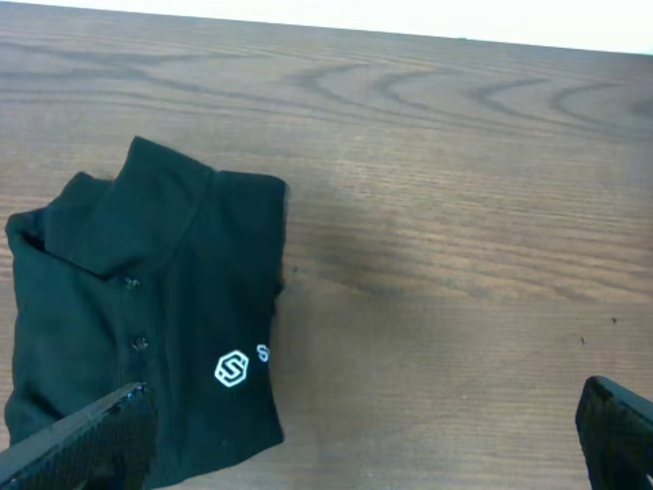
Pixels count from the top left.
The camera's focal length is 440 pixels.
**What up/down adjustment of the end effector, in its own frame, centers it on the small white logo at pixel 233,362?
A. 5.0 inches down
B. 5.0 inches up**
A

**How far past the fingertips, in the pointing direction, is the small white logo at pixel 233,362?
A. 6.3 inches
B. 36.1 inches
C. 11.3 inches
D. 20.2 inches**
A

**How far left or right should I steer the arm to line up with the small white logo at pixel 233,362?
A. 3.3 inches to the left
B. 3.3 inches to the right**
A

